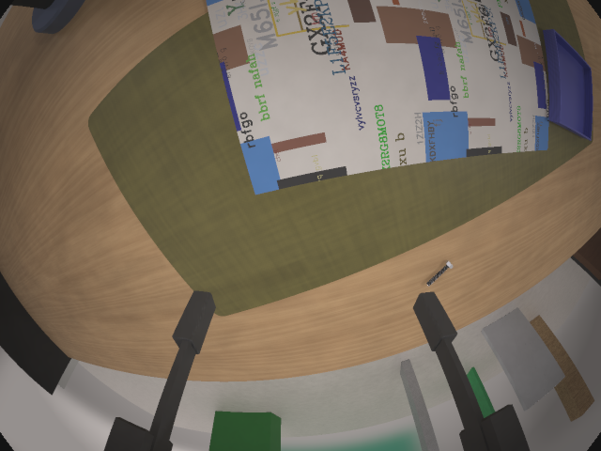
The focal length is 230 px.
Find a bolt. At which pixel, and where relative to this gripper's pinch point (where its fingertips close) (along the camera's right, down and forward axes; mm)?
(439, 272), offset (124, 5, 76)

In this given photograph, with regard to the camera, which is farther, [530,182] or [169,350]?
[169,350]

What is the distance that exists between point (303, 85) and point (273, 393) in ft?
7.170

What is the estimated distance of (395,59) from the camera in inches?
4.22

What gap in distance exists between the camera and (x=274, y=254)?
17.1 cm

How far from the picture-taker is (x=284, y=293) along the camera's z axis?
0.623ft

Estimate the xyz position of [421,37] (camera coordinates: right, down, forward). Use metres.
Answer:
(0.079, -0.124, 0.097)

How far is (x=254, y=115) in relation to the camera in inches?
4.89

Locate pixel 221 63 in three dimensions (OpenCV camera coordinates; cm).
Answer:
(-4.8, -9.8, 10.7)

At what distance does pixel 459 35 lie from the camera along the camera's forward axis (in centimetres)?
9.2

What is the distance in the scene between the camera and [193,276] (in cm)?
18.1

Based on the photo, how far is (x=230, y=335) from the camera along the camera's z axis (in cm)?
22.4

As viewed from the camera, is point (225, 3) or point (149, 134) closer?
point (225, 3)

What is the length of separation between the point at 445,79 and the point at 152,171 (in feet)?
0.712

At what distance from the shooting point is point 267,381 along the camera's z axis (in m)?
1.493

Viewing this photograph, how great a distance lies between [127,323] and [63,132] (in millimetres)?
248

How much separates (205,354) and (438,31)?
404mm

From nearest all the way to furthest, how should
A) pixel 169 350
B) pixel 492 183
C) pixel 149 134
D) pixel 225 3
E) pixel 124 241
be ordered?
pixel 225 3, pixel 149 134, pixel 492 183, pixel 124 241, pixel 169 350
